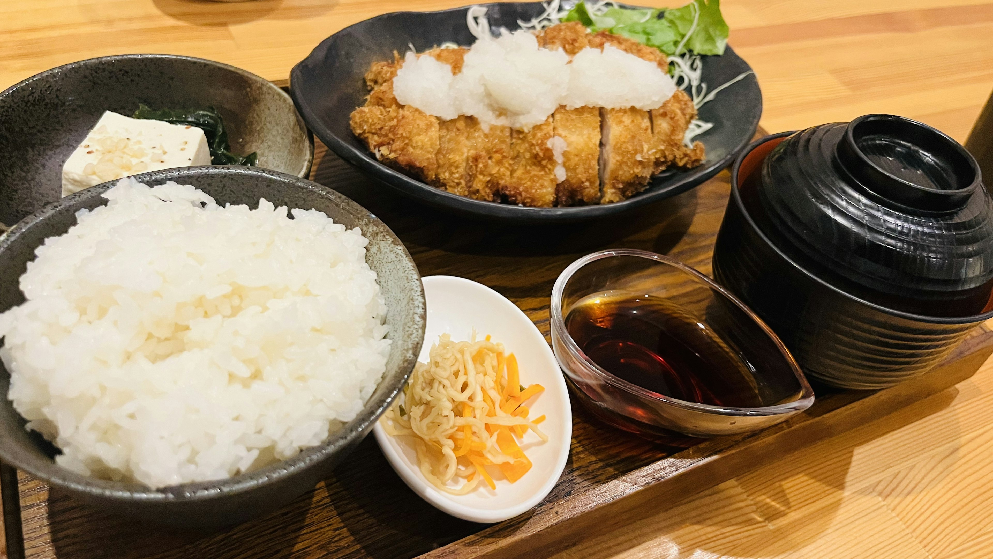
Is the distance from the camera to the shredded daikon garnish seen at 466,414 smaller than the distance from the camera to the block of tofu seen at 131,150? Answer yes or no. Yes.
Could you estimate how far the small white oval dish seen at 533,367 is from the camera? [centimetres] The camera is 26.8 cm from the small white oval dish seen at 533,367.
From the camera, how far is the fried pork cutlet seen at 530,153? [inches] Looks like 12.9 in.
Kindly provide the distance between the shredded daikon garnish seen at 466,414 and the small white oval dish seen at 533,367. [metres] ~0.036 m
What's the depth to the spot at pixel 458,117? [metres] Maybe 0.332 m.
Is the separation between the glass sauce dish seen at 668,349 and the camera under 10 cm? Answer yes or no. No.
